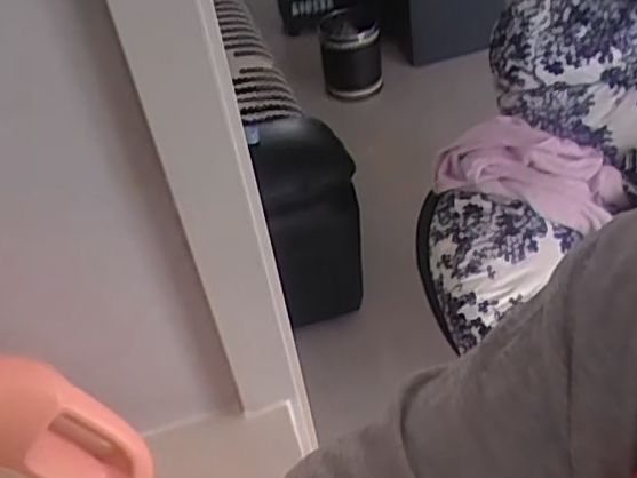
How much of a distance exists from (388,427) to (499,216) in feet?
3.48

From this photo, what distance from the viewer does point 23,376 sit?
0.48 metres

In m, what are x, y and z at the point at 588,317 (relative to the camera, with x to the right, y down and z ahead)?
(0.100, 0.029, 0.270)

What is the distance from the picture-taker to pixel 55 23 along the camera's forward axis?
0.41 m

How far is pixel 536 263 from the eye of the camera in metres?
1.28

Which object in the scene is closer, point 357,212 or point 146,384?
point 146,384

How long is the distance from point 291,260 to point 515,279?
0.69 m

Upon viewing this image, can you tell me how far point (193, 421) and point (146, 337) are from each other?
104 mm

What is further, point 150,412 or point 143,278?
point 150,412

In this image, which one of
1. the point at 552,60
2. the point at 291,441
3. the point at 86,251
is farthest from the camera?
the point at 552,60

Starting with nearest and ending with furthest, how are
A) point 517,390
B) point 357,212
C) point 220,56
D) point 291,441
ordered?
1. point 517,390
2. point 220,56
3. point 291,441
4. point 357,212

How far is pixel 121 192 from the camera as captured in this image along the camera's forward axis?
0.52 m

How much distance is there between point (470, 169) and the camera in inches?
55.19

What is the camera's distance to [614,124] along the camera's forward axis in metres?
1.52

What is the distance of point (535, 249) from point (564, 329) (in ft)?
3.54

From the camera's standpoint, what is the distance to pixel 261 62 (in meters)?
2.33

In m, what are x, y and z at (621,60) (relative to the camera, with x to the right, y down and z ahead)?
(0.620, -0.366, 1.485)

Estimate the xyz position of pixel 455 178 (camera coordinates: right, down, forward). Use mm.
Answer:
(270, -118, 1444)

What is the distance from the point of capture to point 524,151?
1385mm

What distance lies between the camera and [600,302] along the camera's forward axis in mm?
270

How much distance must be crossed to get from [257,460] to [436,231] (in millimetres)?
810

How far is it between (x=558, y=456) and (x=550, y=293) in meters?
0.06

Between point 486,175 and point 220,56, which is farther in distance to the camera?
point 486,175
